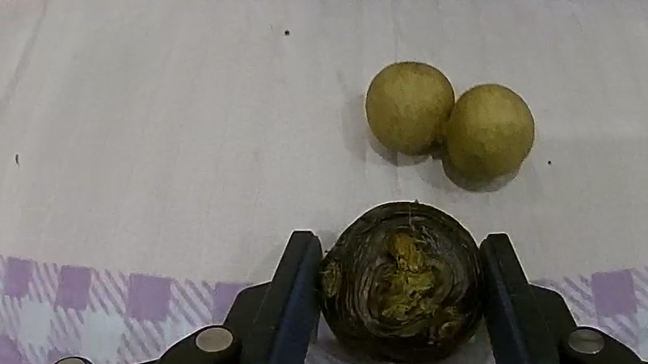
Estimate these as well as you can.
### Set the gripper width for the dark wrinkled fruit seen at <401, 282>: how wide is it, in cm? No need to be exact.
About 4 cm across.

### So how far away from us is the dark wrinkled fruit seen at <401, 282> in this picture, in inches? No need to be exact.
About 4 in from the camera.

